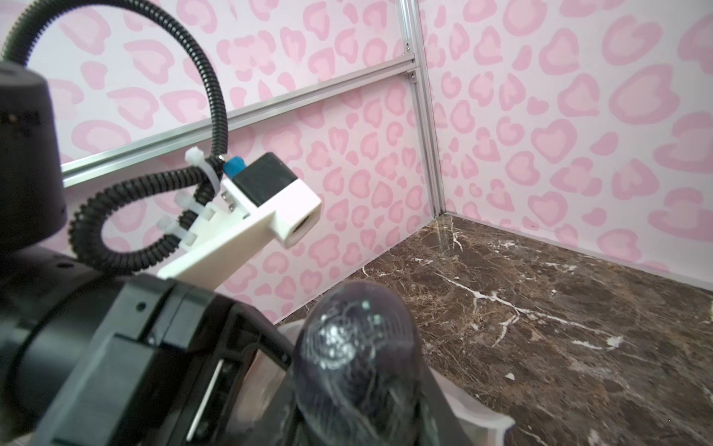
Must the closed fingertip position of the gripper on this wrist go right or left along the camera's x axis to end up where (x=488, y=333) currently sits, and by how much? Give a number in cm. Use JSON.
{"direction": "right", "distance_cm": 21.0}

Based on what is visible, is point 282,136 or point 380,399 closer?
point 380,399

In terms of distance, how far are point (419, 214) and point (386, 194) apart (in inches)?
5.73

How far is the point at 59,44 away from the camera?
1.191ft

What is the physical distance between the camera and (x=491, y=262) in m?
0.52

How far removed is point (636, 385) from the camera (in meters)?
0.28

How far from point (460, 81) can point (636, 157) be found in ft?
1.12

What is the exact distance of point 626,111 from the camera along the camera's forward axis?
373mm

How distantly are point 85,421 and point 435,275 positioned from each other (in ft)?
1.71

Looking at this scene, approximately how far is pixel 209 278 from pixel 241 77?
470 millimetres

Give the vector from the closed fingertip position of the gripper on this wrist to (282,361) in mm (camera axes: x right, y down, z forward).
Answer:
(-33, 11, 25)

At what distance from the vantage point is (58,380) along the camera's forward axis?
90 mm

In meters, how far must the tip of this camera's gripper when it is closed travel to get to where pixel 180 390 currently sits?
0.07

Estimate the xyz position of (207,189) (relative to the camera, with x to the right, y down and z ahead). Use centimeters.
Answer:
(-8.6, -1.8, 14.7)

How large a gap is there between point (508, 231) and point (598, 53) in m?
0.33

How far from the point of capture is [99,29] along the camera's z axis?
0.38 metres

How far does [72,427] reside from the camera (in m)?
0.07

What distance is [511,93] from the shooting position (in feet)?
1.62

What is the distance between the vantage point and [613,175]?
0.41m

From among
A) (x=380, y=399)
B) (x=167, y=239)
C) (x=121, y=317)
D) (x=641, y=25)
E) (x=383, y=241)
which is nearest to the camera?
(x=380, y=399)

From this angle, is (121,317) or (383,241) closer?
(121,317)

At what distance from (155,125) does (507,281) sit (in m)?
0.68

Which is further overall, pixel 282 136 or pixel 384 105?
pixel 384 105

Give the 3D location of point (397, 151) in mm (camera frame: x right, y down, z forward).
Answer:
(120, -186, 692)

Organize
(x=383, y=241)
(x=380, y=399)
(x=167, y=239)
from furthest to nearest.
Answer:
1. (x=383, y=241)
2. (x=167, y=239)
3. (x=380, y=399)

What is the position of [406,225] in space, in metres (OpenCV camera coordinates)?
(0.158, 0.008, 0.768)

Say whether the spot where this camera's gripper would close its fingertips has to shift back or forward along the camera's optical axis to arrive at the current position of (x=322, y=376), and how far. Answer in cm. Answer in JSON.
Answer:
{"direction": "back", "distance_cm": 3.2}
